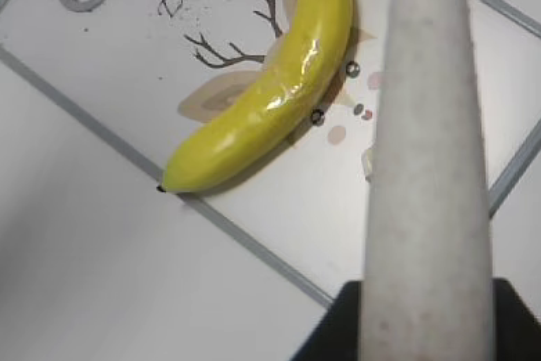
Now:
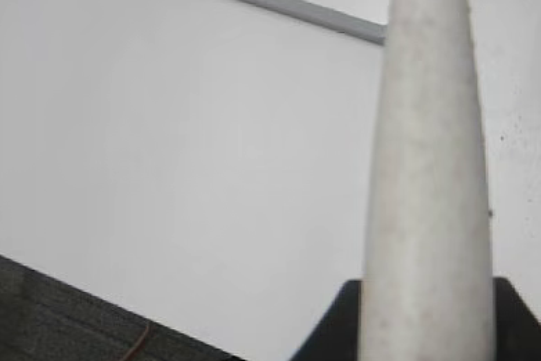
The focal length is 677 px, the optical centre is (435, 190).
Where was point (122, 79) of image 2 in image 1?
[138, 291]
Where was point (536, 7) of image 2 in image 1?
hidden
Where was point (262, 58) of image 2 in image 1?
[268, 318]
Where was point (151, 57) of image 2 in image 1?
[170, 281]
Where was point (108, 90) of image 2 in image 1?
[123, 297]
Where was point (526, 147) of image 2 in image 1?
out of view
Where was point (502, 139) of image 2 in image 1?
out of view
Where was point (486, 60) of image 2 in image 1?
out of view
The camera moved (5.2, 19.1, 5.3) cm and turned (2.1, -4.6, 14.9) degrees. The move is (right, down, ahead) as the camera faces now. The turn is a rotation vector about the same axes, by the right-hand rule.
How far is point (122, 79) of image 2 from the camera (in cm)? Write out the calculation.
Same point in image 1: (138, 291)
Lens distortion: small
Corrected for the turn = (138, 291) rotated by (-2.1, 4.6, -14.9) degrees = (236, 378)
Disparity in y = 378 - 79 = 299 px
Pixels from centre = 378 - 190 = 188 px
Depth = (focal length · move down - pixels from centre · move ahead) / disparity = (677 · 19.1 - 188 · 5.3) / 299 = (12930.7 - 996.4) / 299 = 11934.3 / 299 = 39.9 cm
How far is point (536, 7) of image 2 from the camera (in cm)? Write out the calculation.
Same point in image 1: hidden, so can't triangulate
Estimated depth ≈ 34.6 cm
